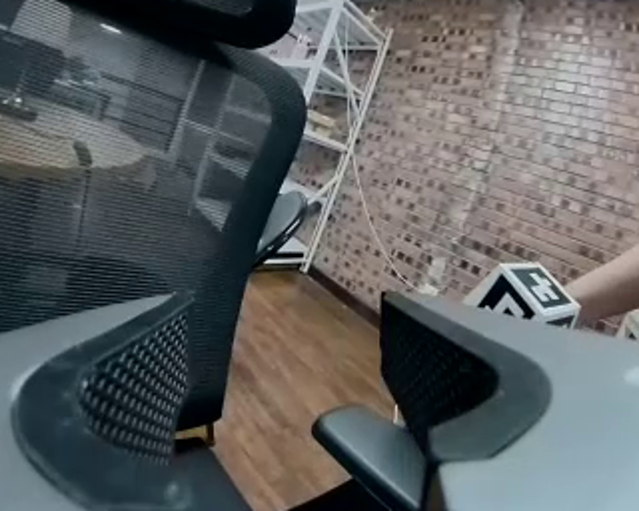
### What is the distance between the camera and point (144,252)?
0.9 ft

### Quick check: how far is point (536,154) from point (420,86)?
2.9 ft

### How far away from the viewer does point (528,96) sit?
4.5 ft

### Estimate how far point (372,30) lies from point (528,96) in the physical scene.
3.8 ft

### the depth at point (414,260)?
6.2 ft

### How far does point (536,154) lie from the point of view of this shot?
4.6 ft

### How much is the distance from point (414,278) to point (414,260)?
0.4 ft

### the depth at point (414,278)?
6.2 ft

